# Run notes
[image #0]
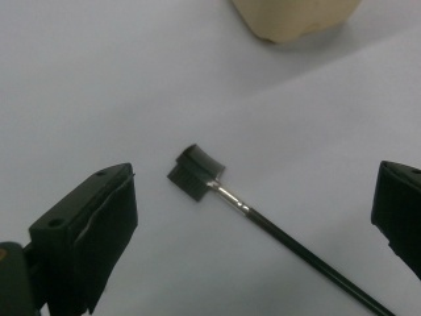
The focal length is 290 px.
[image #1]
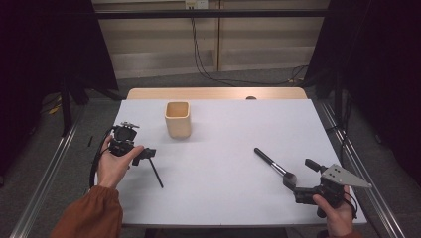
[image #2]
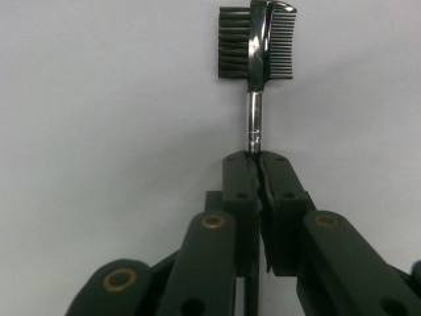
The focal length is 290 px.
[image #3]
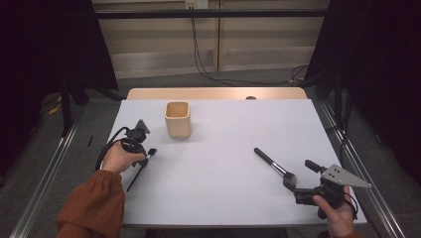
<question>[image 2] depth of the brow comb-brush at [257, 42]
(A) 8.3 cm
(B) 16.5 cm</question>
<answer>A</answer>
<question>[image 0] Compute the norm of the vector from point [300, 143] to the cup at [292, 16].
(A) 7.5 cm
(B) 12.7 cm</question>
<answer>A</answer>
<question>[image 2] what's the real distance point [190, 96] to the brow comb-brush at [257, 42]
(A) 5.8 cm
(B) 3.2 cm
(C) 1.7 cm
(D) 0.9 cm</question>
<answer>B</answer>
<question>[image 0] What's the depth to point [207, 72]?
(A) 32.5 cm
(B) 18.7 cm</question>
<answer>B</answer>
